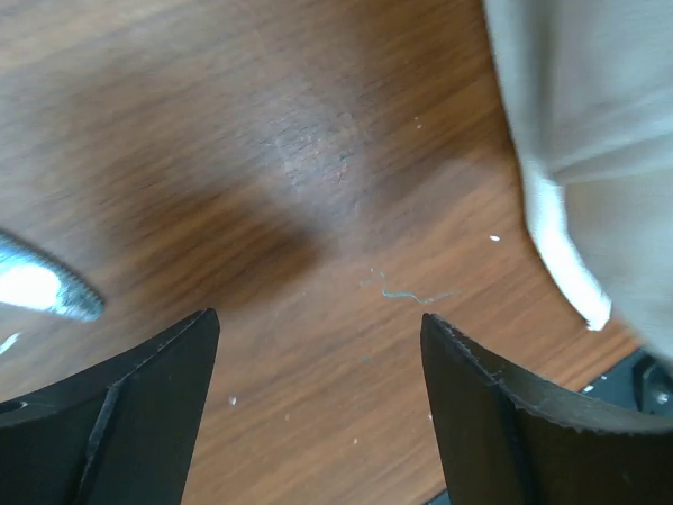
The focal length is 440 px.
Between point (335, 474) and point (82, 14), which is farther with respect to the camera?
point (335, 474)

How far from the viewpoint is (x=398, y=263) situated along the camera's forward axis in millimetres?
207

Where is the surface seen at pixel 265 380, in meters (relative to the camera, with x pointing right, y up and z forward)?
(-0.032, -0.058, 0.200)

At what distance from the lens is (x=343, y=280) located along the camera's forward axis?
198 mm

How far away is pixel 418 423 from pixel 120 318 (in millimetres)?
174

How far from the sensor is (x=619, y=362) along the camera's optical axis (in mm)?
325

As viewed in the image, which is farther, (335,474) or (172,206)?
(335,474)

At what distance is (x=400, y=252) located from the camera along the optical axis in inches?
8.09

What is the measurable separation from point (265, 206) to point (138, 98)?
0.187 feet

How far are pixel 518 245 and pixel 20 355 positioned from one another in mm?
229

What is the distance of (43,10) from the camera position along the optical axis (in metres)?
0.125

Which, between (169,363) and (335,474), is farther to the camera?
(335,474)

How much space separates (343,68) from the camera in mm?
164

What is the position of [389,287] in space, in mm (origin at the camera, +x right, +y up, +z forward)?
(25, -17, 210)

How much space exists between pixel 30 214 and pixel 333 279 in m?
0.114

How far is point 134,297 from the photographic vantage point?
16.3 centimetres

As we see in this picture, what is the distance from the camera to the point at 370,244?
19.7cm
